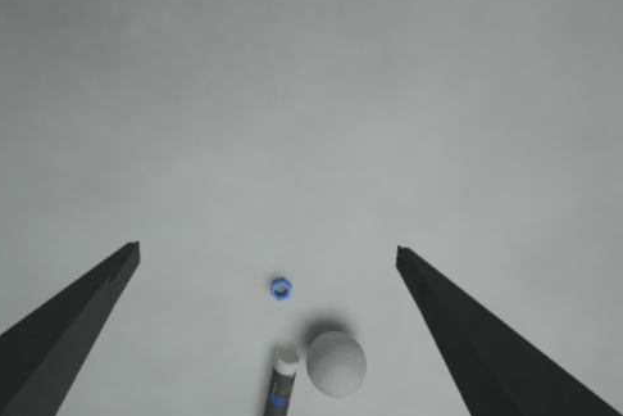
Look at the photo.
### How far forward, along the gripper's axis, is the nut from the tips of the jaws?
approximately 11.5 centimetres

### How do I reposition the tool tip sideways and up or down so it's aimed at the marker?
right by 0.6 centimetres, then down by 16.2 centimetres

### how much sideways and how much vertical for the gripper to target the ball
right by 4.1 centimetres, then down by 11.9 centimetres

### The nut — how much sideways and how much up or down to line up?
right by 0.7 centimetres, then down by 8.9 centimetres

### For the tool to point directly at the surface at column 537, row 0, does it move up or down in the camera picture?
up

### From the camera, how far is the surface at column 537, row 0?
approximately 25.9 centimetres

